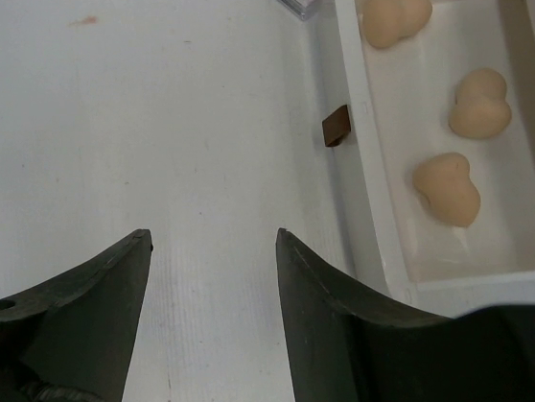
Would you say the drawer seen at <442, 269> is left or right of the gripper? right
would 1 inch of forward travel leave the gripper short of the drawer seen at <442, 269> yes
